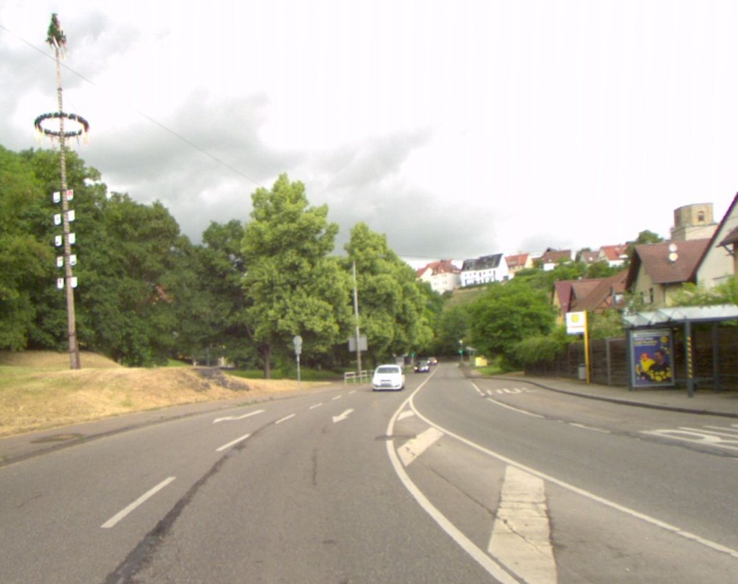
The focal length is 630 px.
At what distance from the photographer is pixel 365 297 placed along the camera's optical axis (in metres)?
61.1

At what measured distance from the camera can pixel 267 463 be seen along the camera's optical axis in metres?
10.6

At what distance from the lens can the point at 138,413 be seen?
20.2 meters

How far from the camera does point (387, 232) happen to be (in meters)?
73.4

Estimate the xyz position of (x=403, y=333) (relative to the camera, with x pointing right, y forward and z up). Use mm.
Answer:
(2913, 69792, -4489)

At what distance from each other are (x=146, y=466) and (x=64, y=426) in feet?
22.9

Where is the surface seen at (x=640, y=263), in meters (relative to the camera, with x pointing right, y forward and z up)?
(21.62, 58.92, 1.96)

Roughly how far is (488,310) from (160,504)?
46233 mm

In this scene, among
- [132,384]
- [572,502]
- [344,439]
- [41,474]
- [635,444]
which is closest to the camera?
[572,502]

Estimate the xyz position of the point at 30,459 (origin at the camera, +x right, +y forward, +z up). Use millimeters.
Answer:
(-6187, 10218, -2982)

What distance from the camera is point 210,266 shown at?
6229 centimetres

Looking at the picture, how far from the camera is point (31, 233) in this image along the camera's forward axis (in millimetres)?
41480

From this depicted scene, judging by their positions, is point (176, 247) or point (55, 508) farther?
point (176, 247)

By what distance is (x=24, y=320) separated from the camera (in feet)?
122

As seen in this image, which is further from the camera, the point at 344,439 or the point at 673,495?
the point at 344,439

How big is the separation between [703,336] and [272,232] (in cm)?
2886

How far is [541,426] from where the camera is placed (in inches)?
649

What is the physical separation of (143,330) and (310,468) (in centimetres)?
5136

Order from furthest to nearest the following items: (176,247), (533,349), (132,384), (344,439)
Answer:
(176,247) → (533,349) → (132,384) → (344,439)

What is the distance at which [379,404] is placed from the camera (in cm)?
2536

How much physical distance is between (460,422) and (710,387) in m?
10.4

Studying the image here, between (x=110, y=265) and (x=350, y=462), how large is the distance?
139ft

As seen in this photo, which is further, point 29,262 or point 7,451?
point 29,262
